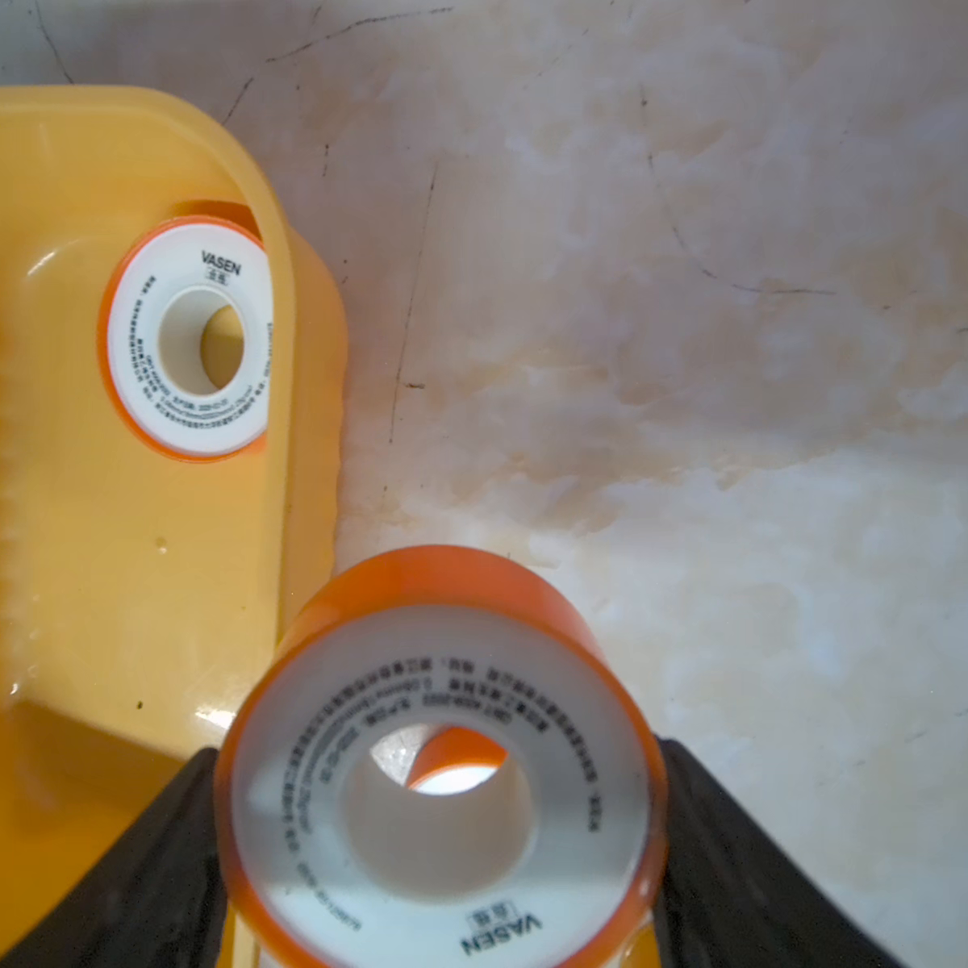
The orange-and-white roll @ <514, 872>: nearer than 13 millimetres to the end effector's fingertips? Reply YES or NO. NO.
